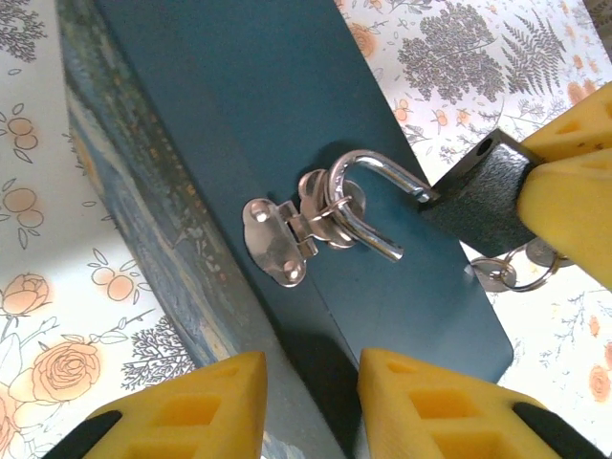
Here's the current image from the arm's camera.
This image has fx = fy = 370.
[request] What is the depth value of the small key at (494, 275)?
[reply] 13.1 centimeters
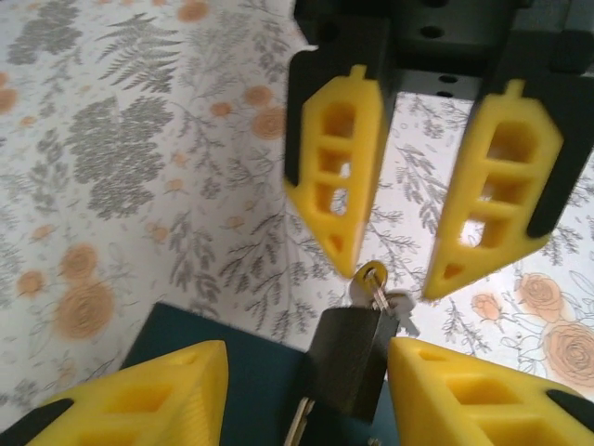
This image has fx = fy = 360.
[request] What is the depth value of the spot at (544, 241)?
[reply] 9.6 centimeters
